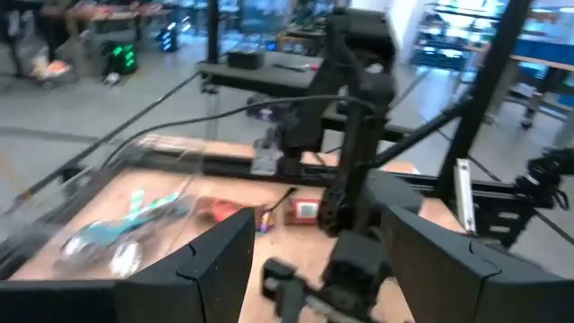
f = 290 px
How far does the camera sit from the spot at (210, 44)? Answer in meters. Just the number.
0.984
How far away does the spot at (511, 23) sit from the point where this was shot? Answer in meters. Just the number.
0.500
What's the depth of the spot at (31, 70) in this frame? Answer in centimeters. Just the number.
329.7
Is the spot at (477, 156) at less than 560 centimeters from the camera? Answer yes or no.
yes
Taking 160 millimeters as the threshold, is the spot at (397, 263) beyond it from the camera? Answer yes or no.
no
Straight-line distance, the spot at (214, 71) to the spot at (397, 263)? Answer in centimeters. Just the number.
97.6
